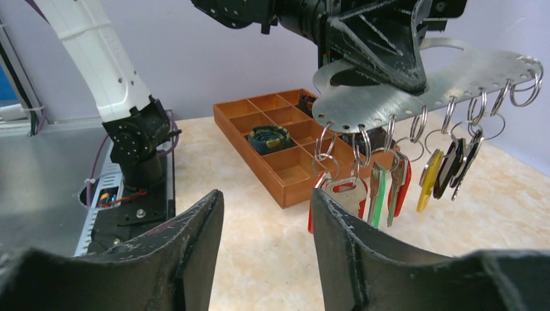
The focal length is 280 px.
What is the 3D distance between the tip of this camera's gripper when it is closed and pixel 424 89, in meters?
0.117

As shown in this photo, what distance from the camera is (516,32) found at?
0.588m

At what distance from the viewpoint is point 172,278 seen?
0.068 m

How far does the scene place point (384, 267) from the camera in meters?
0.053

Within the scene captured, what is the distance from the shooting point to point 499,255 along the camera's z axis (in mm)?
34

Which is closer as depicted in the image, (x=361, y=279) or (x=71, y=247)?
(x=361, y=279)

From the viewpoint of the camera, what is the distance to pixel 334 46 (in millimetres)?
214

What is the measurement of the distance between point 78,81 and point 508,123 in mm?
993

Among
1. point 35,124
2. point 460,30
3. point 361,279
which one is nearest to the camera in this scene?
point 361,279

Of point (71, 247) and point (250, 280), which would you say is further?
point (71, 247)

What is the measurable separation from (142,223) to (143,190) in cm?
6.9

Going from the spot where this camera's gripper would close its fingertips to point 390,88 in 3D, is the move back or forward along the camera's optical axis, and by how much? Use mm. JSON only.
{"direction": "forward", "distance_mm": 28}

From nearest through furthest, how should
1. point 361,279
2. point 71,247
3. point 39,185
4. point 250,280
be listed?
point 361,279 < point 250,280 < point 71,247 < point 39,185

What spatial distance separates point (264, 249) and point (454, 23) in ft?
2.445

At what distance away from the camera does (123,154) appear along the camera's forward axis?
1.362ft

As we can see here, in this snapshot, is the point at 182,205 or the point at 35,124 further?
the point at 35,124

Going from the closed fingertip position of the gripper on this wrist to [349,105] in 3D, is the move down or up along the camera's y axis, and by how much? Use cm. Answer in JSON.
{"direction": "up", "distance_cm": 5.2}

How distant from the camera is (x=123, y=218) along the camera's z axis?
425 mm

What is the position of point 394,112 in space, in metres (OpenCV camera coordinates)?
(0.069, -0.026, 0.161)

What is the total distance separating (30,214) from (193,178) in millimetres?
254

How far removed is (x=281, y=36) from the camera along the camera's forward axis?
721 mm

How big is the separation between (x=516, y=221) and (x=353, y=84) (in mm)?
447

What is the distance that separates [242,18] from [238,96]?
0.501 metres

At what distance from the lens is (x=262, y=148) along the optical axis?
51.0 centimetres

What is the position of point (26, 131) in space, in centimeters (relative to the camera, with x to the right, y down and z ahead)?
(-57.8, -6.0, 64.3)

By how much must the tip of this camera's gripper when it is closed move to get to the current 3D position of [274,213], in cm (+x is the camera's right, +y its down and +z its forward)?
(0.2, 7.0, 30.5)

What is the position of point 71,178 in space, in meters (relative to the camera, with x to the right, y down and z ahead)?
(-0.375, 0.039, 0.510)
